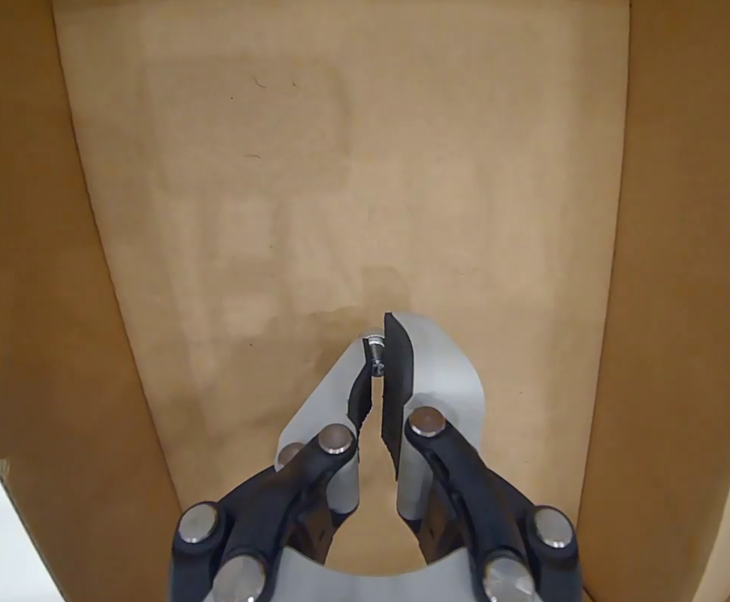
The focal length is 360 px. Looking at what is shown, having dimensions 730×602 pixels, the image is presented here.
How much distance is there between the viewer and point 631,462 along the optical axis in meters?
0.152

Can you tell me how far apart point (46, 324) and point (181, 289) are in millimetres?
45

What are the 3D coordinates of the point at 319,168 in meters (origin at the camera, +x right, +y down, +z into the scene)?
(-0.018, -0.047, 0.136)

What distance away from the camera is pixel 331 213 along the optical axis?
14.1 cm

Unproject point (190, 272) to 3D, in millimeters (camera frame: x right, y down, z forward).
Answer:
(-66, -9, 140)

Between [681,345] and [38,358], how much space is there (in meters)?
0.209

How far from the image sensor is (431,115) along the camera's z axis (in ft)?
0.444

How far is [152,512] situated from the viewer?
13.6 centimetres

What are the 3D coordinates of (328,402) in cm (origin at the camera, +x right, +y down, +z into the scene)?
(-1.1, 2.9, 9.8)

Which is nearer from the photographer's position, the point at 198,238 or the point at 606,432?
the point at 198,238

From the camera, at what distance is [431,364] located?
99 millimetres

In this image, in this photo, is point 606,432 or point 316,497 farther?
point 606,432

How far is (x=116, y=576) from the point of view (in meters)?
0.111

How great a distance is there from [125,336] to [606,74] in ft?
0.693

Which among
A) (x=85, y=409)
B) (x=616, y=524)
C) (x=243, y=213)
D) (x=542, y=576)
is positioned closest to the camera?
(x=542, y=576)

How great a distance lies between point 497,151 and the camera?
0.460 ft

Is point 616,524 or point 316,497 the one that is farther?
point 616,524

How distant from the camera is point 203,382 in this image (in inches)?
5.88

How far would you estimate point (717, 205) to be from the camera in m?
0.111

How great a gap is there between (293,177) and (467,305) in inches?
3.41

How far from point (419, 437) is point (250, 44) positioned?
13.6cm

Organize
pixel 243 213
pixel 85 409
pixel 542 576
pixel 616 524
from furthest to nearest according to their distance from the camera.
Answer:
pixel 616 524, pixel 243 213, pixel 85 409, pixel 542 576

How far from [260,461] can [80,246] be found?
107 millimetres
